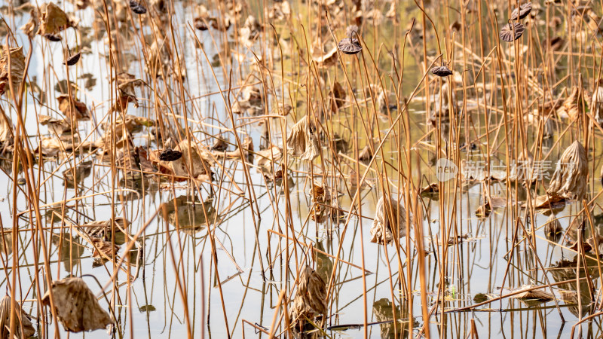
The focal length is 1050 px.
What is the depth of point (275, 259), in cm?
441.9
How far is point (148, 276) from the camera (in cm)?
447.3
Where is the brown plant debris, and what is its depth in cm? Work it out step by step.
Pixel: (76, 306)
Edges: (52, 285), (104, 328)
Size in pixels = sqrt((104 - 52)^2 + (328 - 285)^2) = 67 px
True size: about 20.0 cm
Depth = focal length * true size / size in pixels = 1050 * 20.0 / 67 = 313.4 cm
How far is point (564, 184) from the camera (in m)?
4.168
